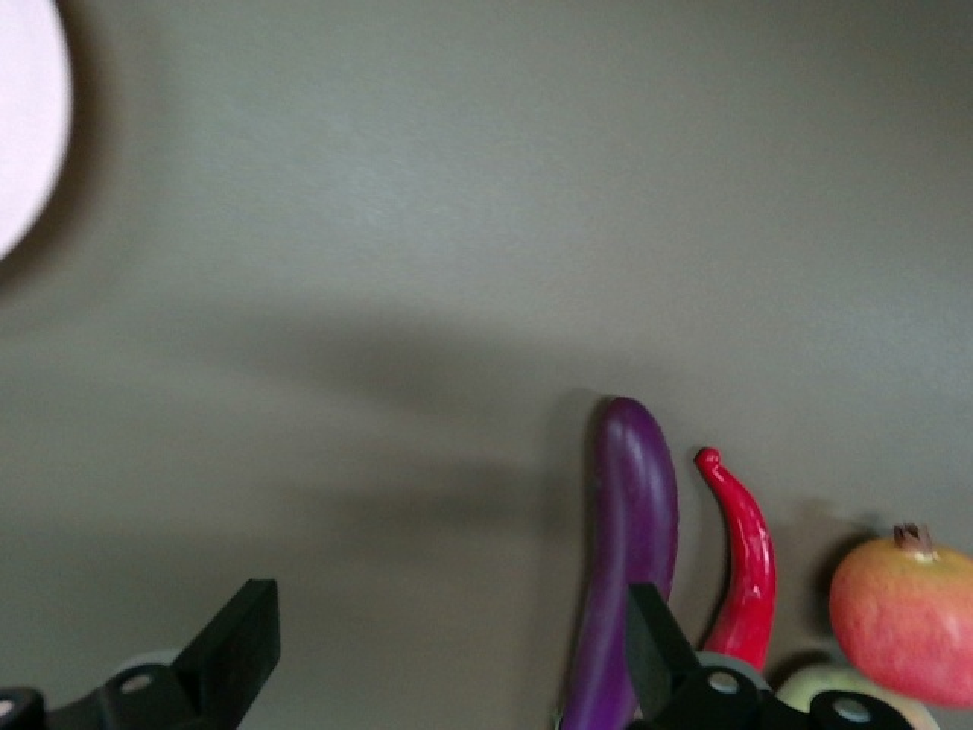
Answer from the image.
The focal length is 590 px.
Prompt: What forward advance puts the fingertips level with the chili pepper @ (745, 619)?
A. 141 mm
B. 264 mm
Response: A

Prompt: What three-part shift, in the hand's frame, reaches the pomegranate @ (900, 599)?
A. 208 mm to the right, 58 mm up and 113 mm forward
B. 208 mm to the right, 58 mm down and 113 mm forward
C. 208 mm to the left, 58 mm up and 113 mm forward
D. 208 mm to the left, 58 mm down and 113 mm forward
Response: B

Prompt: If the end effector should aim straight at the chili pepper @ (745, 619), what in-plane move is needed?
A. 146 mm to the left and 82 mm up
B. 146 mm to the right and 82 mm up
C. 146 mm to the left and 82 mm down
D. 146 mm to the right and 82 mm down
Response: D

